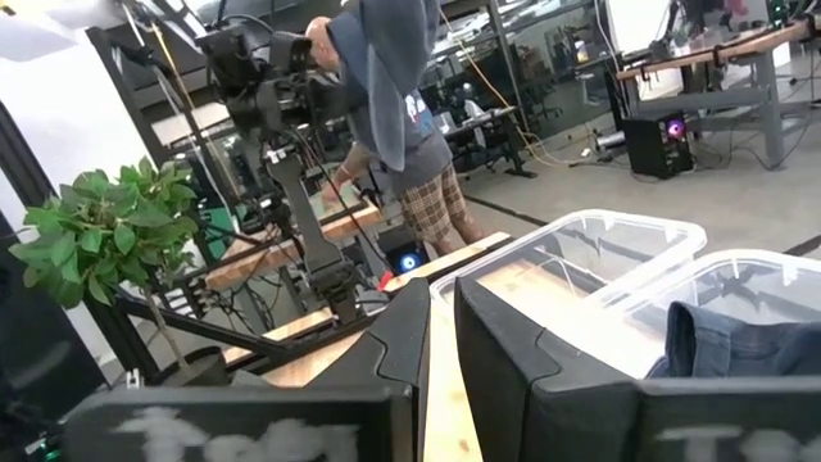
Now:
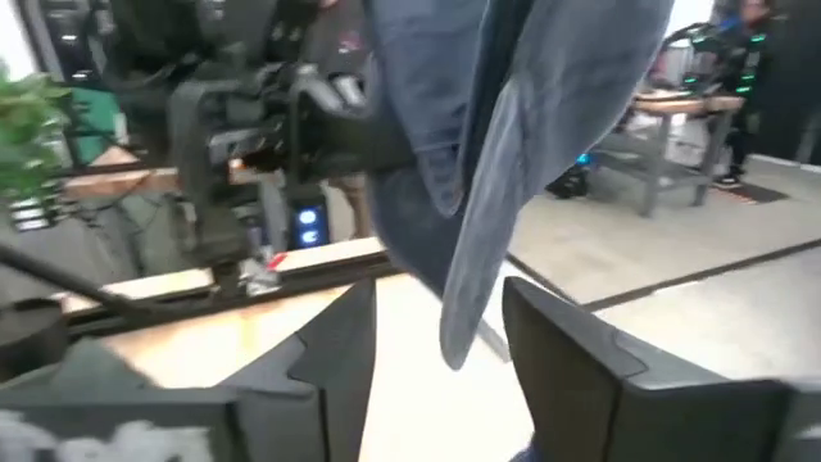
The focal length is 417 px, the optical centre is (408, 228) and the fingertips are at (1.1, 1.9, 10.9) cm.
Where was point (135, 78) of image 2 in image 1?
[231, 99]
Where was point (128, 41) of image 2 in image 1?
[223, 81]
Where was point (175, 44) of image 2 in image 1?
[242, 80]
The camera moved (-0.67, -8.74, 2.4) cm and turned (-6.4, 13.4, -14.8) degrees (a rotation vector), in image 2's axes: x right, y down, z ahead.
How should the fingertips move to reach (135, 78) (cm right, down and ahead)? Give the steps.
In image 1: (231, 99)
Lens distortion: small
Without the rotation = (231, 99) rotated by (6.4, -13.4, 14.8) degrees = (144, -39)
Disparity in y = -39 - 78 = -117 px
Pixels from centre = -39 - 228 = -267 px
Depth = (focal length × move down - pixels from centre × move ahead) / disparity = (417 × (-8.74) - (-267) × 2.4) / (-117) = (-3644.58 - (-640.8)) / (-117) = -3003.78 / (-117) = 25.7 cm
Right of the camera ≈ -17.1 cm
Down from the camera ≈ -9.3 cm
From the fingertips = (right, down, depth) - fingertips = (-17.1, -9.3, 25.7) - (1.1, 1.9, 10.9) = (-18.2, -11.2, 14.8) cm
Between the fingers? no
